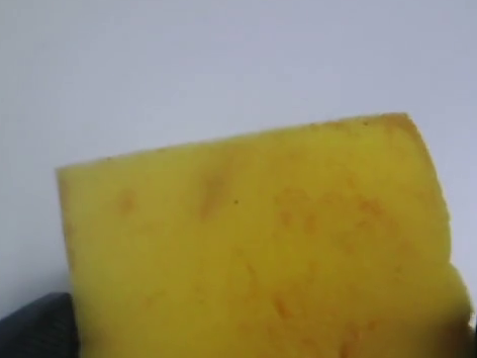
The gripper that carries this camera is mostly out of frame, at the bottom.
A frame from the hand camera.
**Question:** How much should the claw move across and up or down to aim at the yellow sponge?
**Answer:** left: 0.3 centimeters / up: 1.0 centimeters

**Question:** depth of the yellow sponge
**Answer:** approx. 12.0 centimeters

